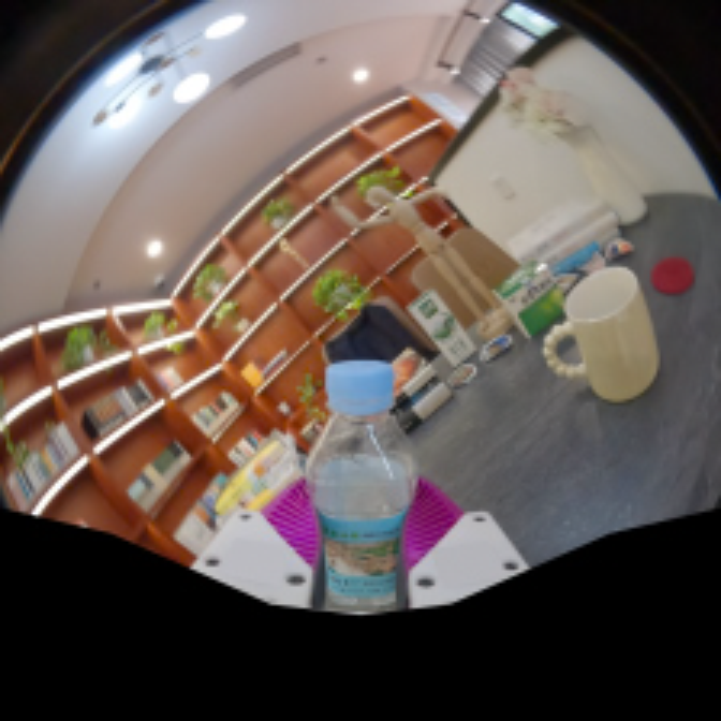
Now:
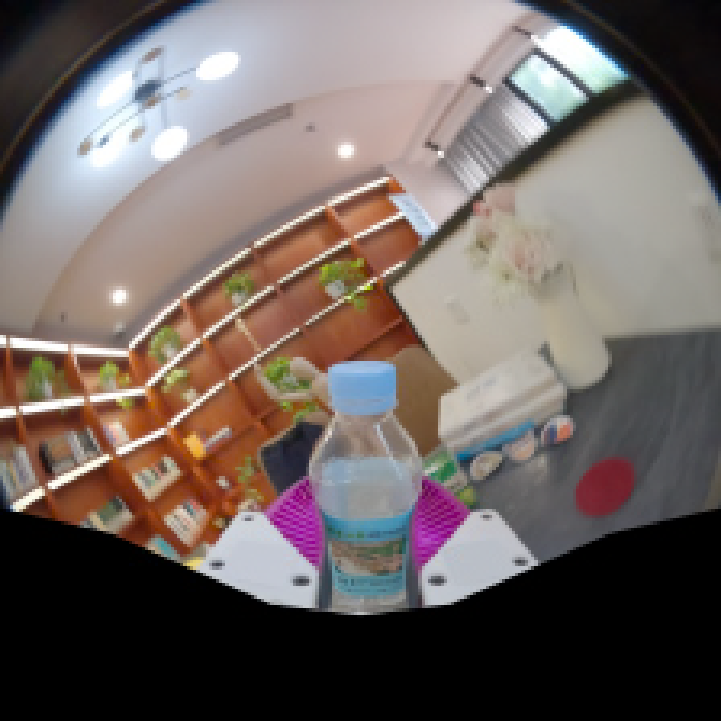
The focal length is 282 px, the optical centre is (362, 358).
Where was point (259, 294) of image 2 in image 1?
[299, 215]
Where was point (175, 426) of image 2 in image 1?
[230, 359]
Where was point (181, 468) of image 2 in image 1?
[240, 400]
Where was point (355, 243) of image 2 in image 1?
[388, 154]
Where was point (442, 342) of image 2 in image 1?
[493, 224]
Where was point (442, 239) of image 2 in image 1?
[478, 122]
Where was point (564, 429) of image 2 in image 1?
[625, 247]
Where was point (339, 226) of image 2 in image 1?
[369, 142]
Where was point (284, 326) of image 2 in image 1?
[330, 240]
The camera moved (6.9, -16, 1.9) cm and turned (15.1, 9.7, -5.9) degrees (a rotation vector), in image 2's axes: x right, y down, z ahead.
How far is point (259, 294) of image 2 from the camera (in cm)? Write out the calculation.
Same point in image 1: (299, 215)
Lens distortion: too large to triangulate
Depth by eye ≈ 224.3 cm
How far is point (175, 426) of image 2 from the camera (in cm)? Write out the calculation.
Same point in image 1: (230, 359)
Lens distortion: too large to triangulate
Depth by eye ≈ 217.5 cm
